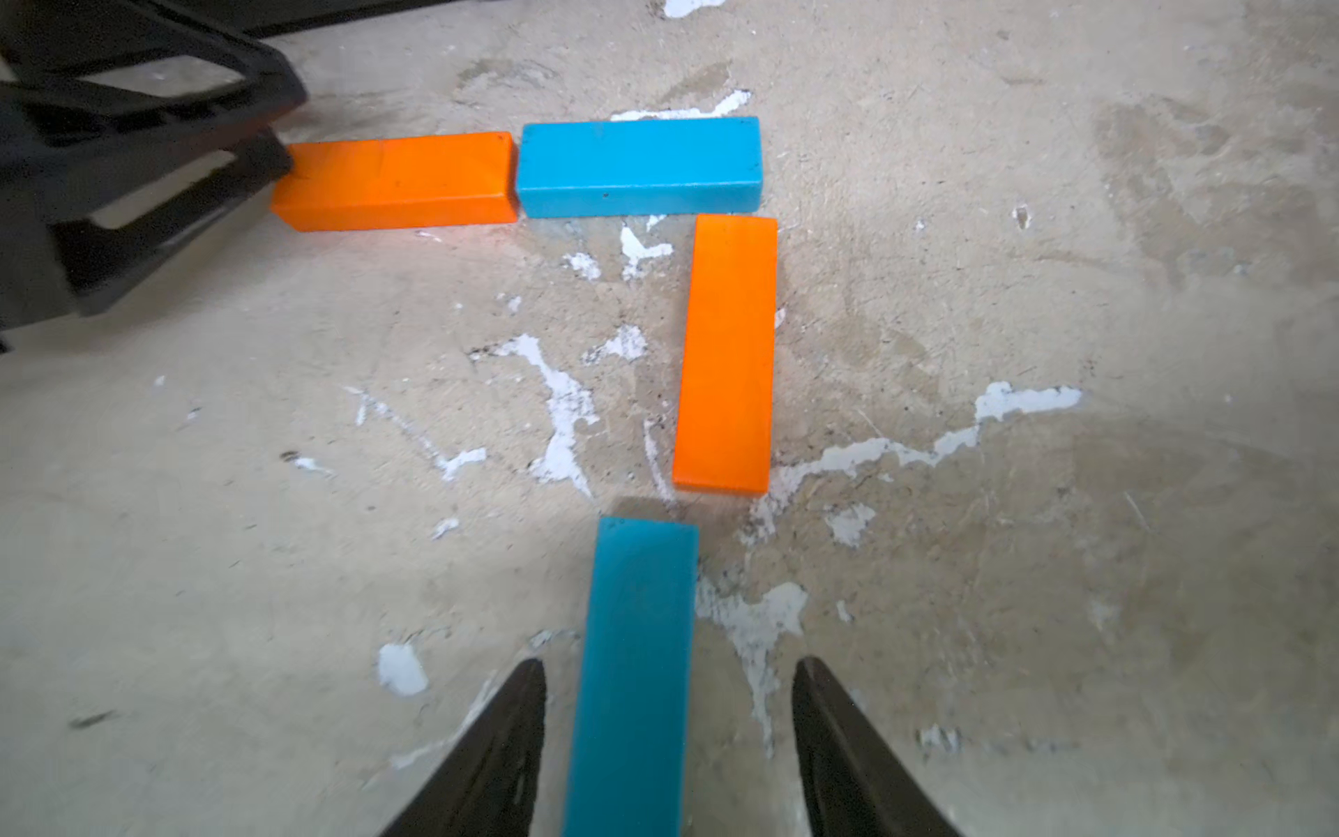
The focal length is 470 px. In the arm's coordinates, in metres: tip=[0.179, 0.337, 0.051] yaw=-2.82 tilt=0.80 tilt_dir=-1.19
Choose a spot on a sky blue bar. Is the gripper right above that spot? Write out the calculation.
Sky blue bar: pixel (625, 777)
Where the gripper would land: (674, 664)
Gap right in the image ~ -0.012 m
Gap up in the image ~ -0.023 m
Image right, in the arm's axes = (cos(yaw), sin(yaw)) = (cos(-2.82), sin(-2.82)) = (-0.949, -0.316)
Image up, in the arm's axes = (-sin(yaw), cos(yaw)) = (0.316, -0.949)
Move = gap right * image right + gap up * image up = -0.012 * (-0.949, -0.316) + (-0.023) * (0.316, -0.949) = (0.004, 0.026) m
Target = tip + move = (0.179, 0.337) + (0.004, 0.026) = (0.183, 0.363) m
Length of the move = sqrt(0.004**2 + 0.026**2) = 0.026 m
Lined up (within 0.02 m)? 0.026 >= 0.02, so no
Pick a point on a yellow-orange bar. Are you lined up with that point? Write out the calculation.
Yellow-orange bar: pixel (722, 443)
Where the gripper would land: (674, 664)
Gap right in the image ~ 0.015 m
Gap up in the image ~ 0.056 m
Image right, in the arm's axes = (cos(yaw), sin(yaw)) = (cos(-2.82), sin(-2.82)) = (-0.949, -0.316)
Image up, in the arm's axes = (-sin(yaw), cos(yaw)) = (0.316, -0.949)
Move = gap right * image right + gap up * image up = 0.015 * (-0.949, -0.316) + 0.056 * (0.316, -0.949) = (0.003, -0.058) m
Target = tip + move = (0.179, 0.337) + (0.003, -0.058) = (0.182, 0.279) m
Length of the move = sqrt(0.003**2 + (-0.058)**2) = 0.058 m
Lined up (within 0.02 m)? 0.058 >= 0.02, so no
